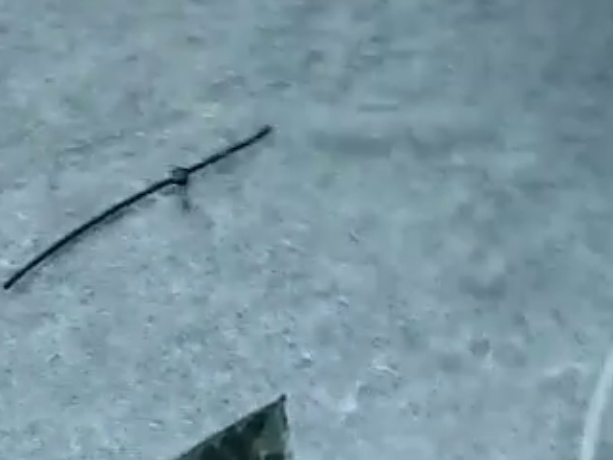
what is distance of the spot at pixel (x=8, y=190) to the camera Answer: Approximately 11.6 in.
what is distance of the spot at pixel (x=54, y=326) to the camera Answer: Approximately 11.4 in.
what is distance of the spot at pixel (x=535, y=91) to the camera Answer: Approximately 9.7 in.
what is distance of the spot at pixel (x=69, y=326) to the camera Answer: Approximately 11.4 in.
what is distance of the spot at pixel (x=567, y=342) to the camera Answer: Approximately 9.6 in.
